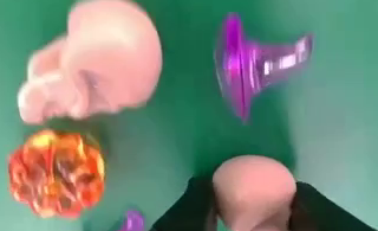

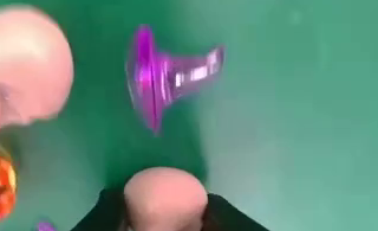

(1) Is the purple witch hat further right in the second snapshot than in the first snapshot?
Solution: no
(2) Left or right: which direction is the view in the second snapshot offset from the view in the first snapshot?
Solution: right
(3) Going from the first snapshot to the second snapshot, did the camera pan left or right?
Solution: right
